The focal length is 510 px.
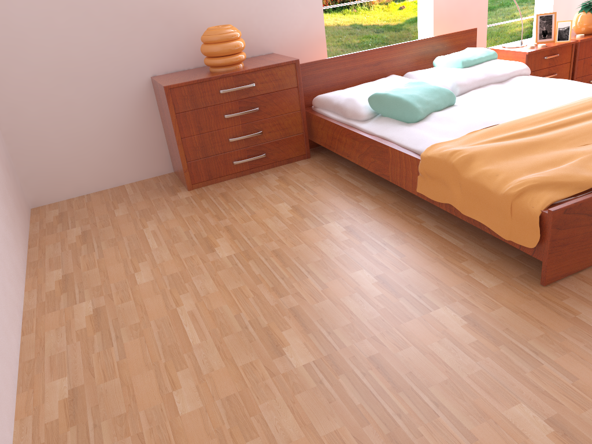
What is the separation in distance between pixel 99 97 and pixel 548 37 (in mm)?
3001

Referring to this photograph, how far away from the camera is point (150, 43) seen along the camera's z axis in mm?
3048

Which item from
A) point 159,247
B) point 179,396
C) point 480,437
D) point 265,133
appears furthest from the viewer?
point 265,133

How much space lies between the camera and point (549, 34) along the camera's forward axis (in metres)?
3.53

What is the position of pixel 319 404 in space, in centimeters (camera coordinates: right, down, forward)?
(7, 52, 145)

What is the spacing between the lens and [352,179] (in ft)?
9.50

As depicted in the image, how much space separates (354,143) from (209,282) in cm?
118

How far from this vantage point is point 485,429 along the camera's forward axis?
4.28 ft

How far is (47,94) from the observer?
2923 mm

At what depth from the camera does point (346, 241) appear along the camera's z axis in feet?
7.42

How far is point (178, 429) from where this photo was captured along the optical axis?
1.43 metres

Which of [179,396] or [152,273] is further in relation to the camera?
[152,273]

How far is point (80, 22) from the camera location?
113 inches

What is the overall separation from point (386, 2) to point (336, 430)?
17.7 ft

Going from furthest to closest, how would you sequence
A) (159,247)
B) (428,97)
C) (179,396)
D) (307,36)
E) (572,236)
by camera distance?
(307,36)
(428,97)
(159,247)
(572,236)
(179,396)

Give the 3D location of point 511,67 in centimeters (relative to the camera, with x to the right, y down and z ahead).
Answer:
(135, -97, 322)

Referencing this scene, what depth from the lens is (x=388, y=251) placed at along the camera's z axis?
7.03 ft

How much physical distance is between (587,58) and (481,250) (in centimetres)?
237

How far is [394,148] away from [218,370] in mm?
1360

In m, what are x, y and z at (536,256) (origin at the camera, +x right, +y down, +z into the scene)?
(0.84, 0.12, 1.79)

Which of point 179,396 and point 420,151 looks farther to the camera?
point 420,151

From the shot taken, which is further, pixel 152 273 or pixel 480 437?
pixel 152 273

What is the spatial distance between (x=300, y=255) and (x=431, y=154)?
709 mm
